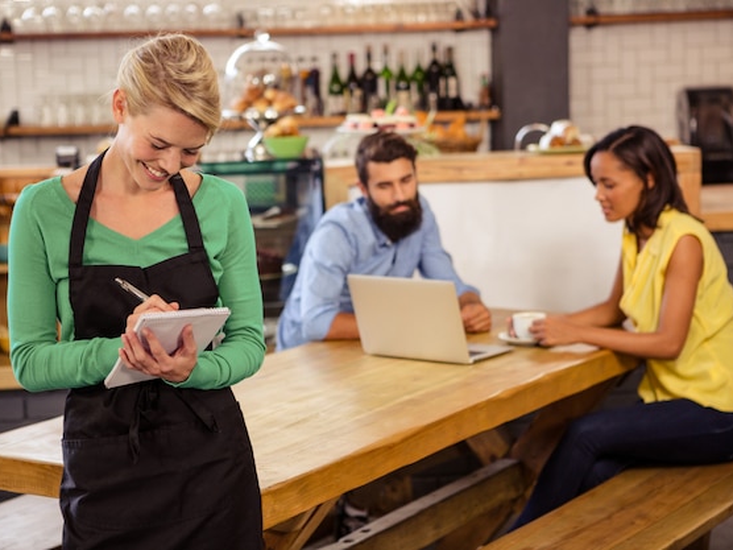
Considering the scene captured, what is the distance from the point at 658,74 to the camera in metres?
8.40

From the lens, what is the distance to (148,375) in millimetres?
1988

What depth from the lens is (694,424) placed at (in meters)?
3.51

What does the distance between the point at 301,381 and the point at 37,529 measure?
78 cm

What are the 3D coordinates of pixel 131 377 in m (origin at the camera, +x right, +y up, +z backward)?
(-0.39, -0.17, -2.00)

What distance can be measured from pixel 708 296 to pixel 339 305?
1.15m

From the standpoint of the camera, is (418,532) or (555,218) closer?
(418,532)

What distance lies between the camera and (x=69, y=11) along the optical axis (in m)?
7.73

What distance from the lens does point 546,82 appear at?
24.9ft

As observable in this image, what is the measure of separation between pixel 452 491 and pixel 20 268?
6.54 ft

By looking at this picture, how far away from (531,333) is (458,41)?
16.3 feet

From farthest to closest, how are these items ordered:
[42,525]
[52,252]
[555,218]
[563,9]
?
1. [563,9]
2. [555,218]
3. [42,525]
4. [52,252]

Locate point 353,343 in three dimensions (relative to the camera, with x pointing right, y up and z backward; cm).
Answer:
(-4, -21, -369)

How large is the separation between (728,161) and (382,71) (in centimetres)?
233

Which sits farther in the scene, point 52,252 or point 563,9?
point 563,9

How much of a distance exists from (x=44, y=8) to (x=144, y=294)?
20.5 ft

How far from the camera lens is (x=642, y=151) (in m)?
3.64

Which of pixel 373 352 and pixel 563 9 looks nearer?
pixel 373 352

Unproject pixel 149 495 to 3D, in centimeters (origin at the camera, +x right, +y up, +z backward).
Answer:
(-37, -38, -206)

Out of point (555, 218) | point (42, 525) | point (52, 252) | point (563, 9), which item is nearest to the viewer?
point (52, 252)

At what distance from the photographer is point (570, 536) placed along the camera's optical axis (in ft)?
9.92

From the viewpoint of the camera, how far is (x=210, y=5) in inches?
307

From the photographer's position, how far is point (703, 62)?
840cm
